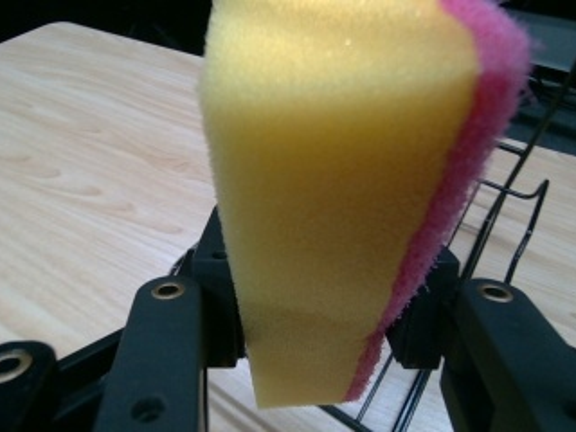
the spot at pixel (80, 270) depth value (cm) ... 26.0
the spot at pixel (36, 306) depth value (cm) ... 24.1
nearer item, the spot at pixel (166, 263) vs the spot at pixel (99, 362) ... spot at pixel (99, 362)
